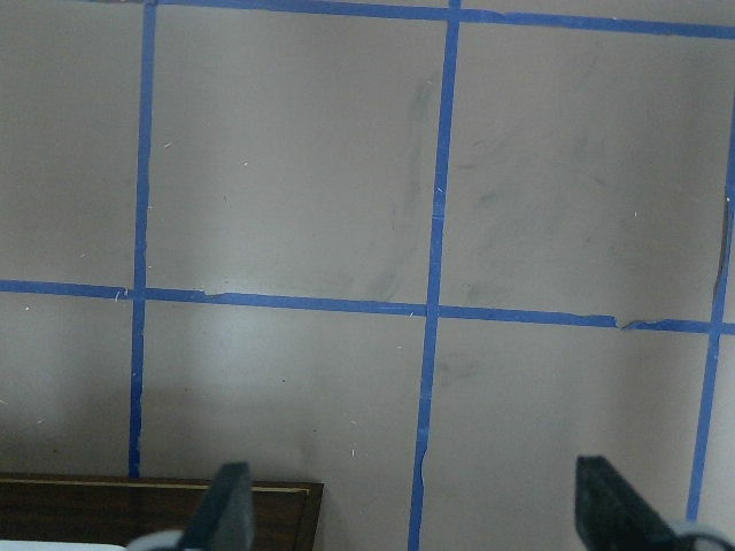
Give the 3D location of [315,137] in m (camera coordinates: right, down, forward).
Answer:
(-0.044, -0.114, 0.432)

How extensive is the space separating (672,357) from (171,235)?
1.409 ft

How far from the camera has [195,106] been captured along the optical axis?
0.43 metres

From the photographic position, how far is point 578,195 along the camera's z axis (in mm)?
436

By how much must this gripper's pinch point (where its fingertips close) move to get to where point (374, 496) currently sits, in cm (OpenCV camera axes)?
(-0.7, 13.0, 29.7)

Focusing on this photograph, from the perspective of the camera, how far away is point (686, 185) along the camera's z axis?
435 millimetres

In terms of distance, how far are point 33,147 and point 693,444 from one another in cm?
60.4

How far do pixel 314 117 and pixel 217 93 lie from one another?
8.0cm

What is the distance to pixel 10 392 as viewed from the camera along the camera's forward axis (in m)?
0.45

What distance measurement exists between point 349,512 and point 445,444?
101mm

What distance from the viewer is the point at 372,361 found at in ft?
1.47

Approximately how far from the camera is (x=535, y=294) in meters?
0.44

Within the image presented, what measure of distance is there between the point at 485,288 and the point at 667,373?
17.1 cm

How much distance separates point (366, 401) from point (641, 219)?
27.2 centimetres

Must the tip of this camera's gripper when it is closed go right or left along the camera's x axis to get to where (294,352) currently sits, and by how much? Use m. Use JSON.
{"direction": "left", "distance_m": 0.075}

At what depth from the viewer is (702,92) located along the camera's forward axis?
16.86 inches

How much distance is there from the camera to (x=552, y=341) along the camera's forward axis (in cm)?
44.6

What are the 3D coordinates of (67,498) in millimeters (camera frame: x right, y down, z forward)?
(-238, 175, 419)

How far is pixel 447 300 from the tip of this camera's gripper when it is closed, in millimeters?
291

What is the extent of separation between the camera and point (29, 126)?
43.2cm

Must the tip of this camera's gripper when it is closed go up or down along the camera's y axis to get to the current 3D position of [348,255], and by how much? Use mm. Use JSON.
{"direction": "up", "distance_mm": 76}

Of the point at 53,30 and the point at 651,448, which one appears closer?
the point at 53,30

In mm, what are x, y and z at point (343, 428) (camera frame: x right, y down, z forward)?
(-21, 128, 453)
